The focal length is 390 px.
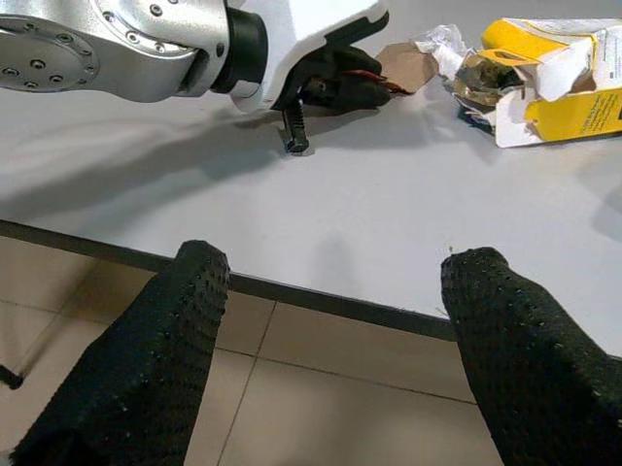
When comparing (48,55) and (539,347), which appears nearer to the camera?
(539,347)

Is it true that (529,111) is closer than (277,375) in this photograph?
Yes

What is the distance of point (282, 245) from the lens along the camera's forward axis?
0.20m

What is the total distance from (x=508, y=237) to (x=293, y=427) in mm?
725

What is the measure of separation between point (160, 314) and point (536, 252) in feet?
0.60

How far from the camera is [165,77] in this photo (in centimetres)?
19.6

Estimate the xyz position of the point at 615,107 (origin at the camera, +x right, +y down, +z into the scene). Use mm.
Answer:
(190, -74, 242)

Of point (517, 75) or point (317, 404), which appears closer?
point (517, 75)

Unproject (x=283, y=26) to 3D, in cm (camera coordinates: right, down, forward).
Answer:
(-1.4, -10.4, 20.4)

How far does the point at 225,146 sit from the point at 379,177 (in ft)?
0.35

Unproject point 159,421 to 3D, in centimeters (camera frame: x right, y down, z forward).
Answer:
(-2.4, 3.1, 6.2)

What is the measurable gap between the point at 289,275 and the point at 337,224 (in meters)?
0.04

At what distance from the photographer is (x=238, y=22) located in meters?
0.20

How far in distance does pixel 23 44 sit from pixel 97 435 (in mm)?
181

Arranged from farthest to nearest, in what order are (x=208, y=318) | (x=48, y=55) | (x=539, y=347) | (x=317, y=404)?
(x=317, y=404) → (x=48, y=55) → (x=208, y=318) → (x=539, y=347)

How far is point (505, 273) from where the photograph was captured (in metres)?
0.08

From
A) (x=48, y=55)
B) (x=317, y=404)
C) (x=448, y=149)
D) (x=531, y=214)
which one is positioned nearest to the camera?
(x=48, y=55)

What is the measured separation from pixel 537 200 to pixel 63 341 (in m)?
1.01

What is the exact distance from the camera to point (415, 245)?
198 mm

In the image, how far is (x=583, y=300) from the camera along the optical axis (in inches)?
6.69

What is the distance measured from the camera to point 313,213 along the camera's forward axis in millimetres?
218

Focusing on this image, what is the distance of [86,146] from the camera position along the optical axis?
10.71 inches

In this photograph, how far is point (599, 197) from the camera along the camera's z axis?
21.6 cm
